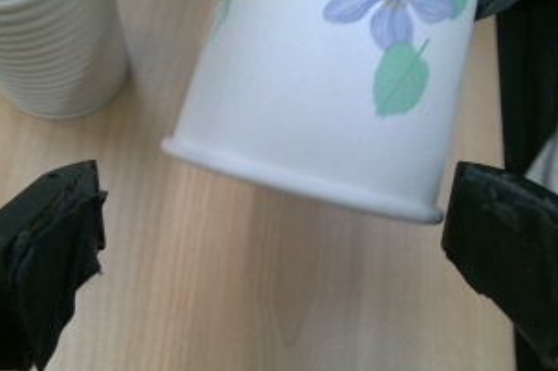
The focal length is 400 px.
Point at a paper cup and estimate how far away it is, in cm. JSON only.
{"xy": [318, 116], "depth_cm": 7.8}
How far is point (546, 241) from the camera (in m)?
0.070
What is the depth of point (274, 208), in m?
0.220
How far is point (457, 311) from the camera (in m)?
0.219
